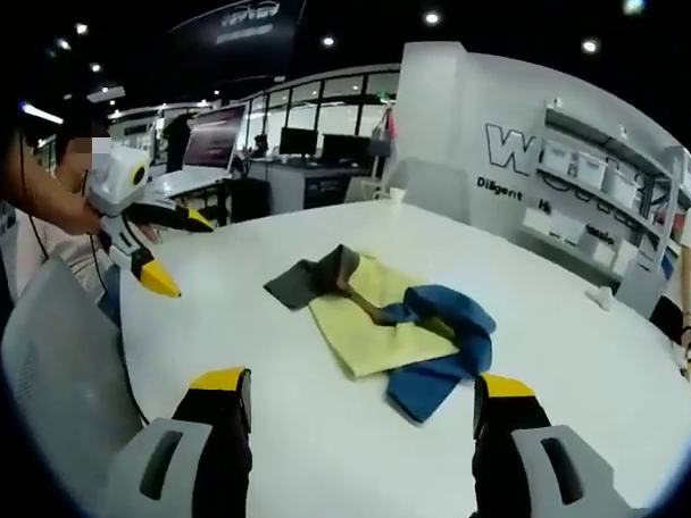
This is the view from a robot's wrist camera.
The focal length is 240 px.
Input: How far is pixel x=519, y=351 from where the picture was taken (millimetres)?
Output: roughly 299 millimetres
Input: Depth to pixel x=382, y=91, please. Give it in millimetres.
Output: roughly 3104 millimetres
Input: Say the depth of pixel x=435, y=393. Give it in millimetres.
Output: roughly 235 millimetres
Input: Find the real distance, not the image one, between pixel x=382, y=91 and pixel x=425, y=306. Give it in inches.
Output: roughly 154.2 inches
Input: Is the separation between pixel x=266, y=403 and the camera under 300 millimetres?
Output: yes
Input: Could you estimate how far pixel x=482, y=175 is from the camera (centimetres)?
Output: roughly 219.9 centimetres
